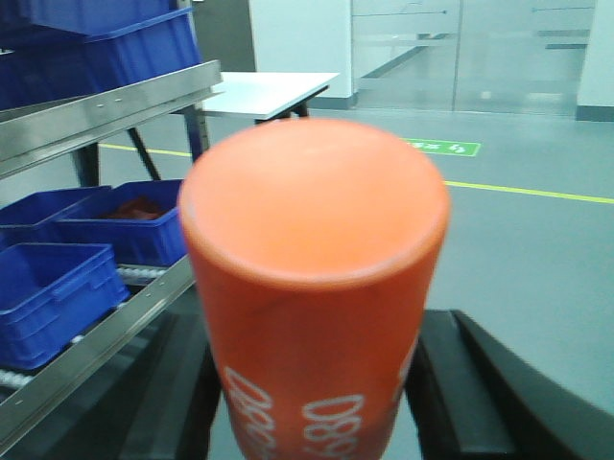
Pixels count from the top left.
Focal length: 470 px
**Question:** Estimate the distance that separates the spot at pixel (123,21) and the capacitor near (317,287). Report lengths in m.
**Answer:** Somewhere around 1.222 metres.

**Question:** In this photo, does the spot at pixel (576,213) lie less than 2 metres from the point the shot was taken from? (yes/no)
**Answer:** No.

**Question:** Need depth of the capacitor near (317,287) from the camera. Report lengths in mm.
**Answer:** The depth is 70 millimetres.

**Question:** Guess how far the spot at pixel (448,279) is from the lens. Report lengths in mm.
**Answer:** It's about 2233 millimetres away.

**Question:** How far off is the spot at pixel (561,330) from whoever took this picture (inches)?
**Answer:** Its depth is about 73.5 inches.

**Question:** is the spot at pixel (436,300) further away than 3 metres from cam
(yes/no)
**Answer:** No.

